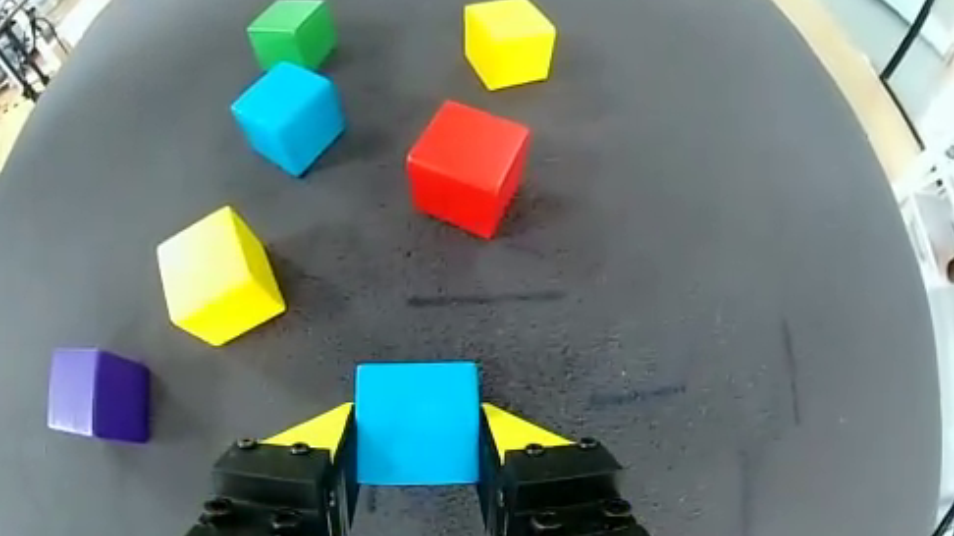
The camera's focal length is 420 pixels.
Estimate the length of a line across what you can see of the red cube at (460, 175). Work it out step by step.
True size ≈ 4.0 cm
Endpoints: (441, 221), (488, 113)
Apparent size = √((488 − 441)² + (221 − 113)²) = 118 px
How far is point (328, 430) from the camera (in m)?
0.087
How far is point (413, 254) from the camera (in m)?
0.144
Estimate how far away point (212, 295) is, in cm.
10.9
